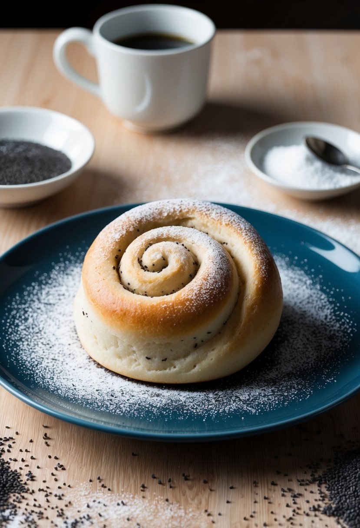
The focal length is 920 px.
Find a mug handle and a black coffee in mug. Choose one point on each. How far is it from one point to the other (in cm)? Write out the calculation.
Mug handle: pixel (64, 61), depth ≈ 68.8 cm
Black coffee in mug: pixel (153, 41), depth ≈ 69.9 cm
Difference in the image plane ≈ 6.8 cm
Depth difference = 69.9 - 68.8 = 1.1 cm
Straight-line distance = sqrt(difference in the image plane^2 + depth difference^2) = sqrt(6.8^2 + 1.1^2) = 6.9 cm
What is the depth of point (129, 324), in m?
0.47
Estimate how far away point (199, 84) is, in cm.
68.0
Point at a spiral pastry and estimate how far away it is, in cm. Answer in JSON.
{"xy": [176, 292], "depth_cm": 48.0}
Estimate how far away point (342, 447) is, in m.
0.48
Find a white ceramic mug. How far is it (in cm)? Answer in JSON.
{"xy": [145, 70], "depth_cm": 65.3}
